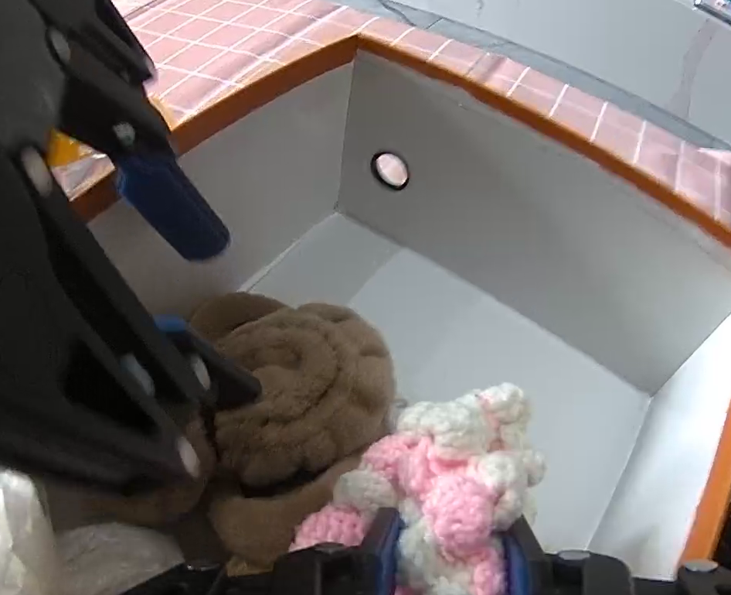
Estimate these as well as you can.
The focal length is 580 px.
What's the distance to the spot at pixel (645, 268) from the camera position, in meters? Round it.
0.23 meters

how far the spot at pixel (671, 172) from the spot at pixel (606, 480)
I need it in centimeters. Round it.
28 centimeters

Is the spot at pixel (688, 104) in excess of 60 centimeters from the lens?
yes

